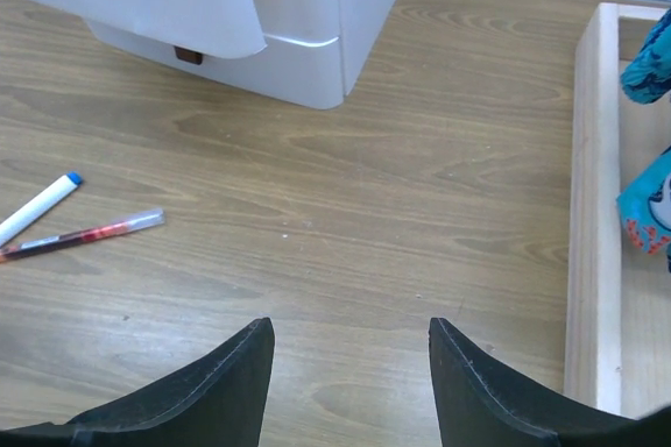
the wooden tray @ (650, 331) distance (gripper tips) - 12 inches.
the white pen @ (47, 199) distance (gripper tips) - 14 inches.
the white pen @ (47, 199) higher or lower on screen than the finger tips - Higher.
